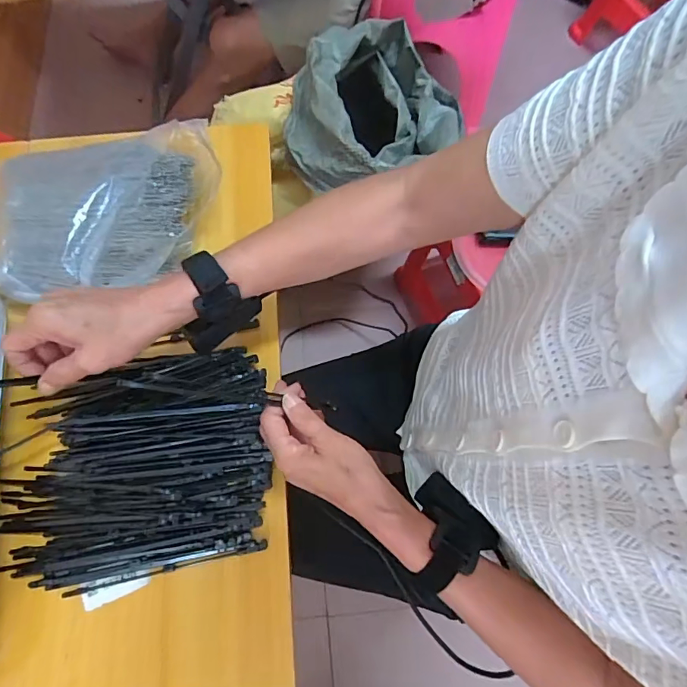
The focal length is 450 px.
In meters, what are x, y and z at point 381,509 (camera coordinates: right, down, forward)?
(0.027, 0.120, 0.323)

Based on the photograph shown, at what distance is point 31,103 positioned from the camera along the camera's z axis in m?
1.364

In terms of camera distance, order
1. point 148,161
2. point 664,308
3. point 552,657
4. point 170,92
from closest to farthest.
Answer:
point 664,308 < point 552,657 < point 148,161 < point 170,92

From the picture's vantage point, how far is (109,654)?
1.195 feet

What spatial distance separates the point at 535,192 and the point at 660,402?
5.58 inches

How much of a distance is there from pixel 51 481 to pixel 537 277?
443mm

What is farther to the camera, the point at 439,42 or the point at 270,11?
the point at 439,42

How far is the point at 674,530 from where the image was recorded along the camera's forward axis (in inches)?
7.60

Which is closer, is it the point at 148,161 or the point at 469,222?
the point at 469,222

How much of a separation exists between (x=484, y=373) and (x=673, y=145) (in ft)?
0.587

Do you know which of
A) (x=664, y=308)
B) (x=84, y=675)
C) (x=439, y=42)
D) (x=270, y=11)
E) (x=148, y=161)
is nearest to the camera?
(x=664, y=308)

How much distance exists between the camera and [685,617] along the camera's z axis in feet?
0.624

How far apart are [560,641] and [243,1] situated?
1.570 metres

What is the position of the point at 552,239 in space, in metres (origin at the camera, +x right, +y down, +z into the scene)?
(0.127, -0.063, 0.281)

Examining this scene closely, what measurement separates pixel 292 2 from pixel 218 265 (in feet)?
2.457

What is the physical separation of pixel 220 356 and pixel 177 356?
4.2 centimetres

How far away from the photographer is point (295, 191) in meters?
0.692

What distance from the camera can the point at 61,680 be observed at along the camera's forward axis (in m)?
0.359

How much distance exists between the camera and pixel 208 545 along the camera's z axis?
380mm

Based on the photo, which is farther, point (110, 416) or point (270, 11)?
point (270, 11)

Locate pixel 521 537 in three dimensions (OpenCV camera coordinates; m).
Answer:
(0.110, 0.121, 0.282)

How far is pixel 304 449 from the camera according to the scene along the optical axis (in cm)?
35.0

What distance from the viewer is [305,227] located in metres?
0.340
